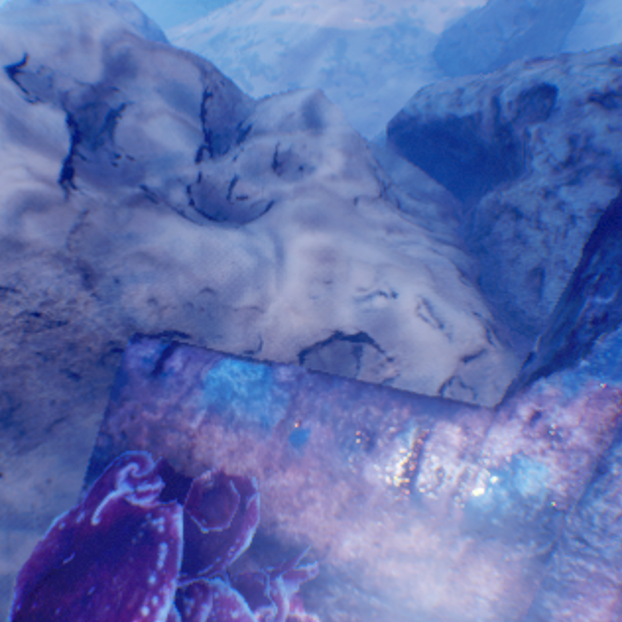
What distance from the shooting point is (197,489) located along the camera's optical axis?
314cm

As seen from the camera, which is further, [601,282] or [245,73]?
[245,73]

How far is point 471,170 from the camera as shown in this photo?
670 centimetres

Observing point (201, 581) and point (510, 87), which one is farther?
point (510, 87)

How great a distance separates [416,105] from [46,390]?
451 cm

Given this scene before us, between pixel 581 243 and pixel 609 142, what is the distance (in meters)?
0.81

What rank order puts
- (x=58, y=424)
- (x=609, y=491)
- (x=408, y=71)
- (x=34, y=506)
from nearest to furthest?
1. (x=609, y=491)
2. (x=34, y=506)
3. (x=58, y=424)
4. (x=408, y=71)

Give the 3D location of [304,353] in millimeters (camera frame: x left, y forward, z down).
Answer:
(70, 4449, 294)

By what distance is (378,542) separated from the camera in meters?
3.00

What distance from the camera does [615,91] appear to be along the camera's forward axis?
16.2ft

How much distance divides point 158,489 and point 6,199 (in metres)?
2.32

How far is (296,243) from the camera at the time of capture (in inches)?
181

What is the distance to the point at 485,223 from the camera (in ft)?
18.0

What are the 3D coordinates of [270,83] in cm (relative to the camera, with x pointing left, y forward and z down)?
(78, 1139, -414)

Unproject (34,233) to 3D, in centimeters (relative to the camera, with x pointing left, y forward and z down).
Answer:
(183, 400, -51)

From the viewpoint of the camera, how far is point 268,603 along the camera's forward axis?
9.78 feet

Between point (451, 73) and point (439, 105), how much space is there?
5.85 metres

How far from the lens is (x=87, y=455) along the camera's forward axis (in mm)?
4603

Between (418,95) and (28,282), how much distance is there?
177 inches

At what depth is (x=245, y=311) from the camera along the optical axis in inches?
175

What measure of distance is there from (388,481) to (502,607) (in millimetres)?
706

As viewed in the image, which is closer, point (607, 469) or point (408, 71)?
point (607, 469)

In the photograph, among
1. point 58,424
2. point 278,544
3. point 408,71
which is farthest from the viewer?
point 408,71
